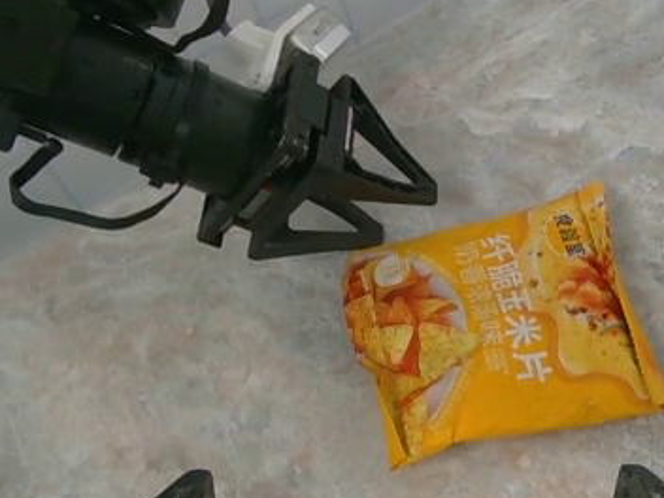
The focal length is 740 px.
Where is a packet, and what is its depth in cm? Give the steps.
Location: (495, 327)
Opposite edges: (371, 372), (626, 297)
Span in pixels = sqrt((626 - 371)^2 + (372 - 297)^2) = 266 px
Physical span ≈ 12.8 cm
Distance = focal length * physical span / span in pixels = 740 * 12.8 / 266 = 35.6 cm
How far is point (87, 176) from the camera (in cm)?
57.9
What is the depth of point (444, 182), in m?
0.460
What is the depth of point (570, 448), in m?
0.332
